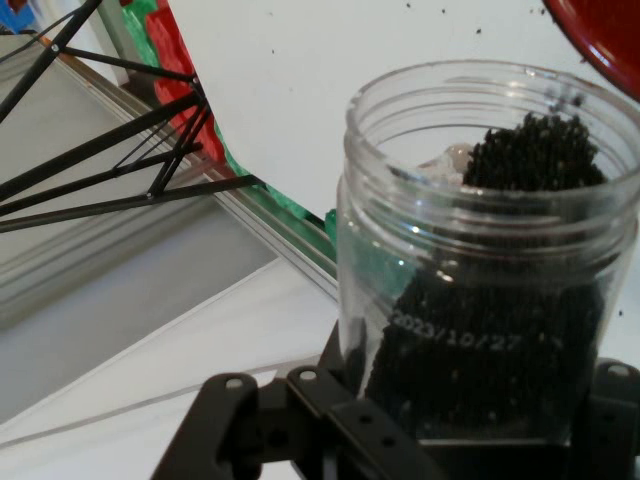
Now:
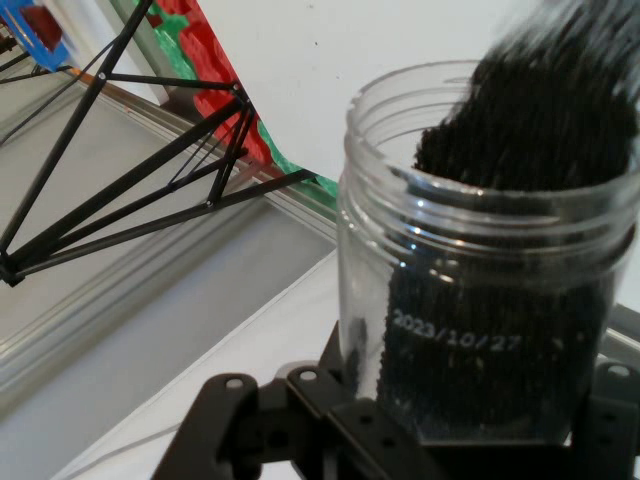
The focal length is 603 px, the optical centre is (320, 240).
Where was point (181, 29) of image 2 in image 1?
[148, 12]
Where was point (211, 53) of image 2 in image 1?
[175, 42]
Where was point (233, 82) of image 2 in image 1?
[193, 75]
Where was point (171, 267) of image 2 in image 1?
[105, 254]
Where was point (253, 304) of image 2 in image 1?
[183, 304]
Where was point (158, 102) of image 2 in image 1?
[117, 82]
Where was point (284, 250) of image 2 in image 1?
[224, 253]
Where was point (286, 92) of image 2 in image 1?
[242, 95]
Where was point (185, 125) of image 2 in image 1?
[143, 109]
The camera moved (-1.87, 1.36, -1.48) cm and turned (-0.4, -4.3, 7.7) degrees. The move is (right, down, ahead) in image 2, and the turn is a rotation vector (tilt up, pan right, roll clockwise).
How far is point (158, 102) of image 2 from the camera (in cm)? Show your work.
In image 1: (117, 82)
Lens distortion: small
Without the rotation = (117, 82) rotated by (0.4, 4.3, -7.7) degrees = (147, 106)
Disparity in x = 147 - 158 = -11 px
Pixels from centre = 147 - 320 = -173 px
Depth = (focal length * move right - pixels from centre * move ahead) / disparity = (603 * (-1.87) - (-173) * (-1.48)) / (-11) = (-1127.61 - 256.04) / (-11) = -1383.65 / (-11) = 125.8 cm
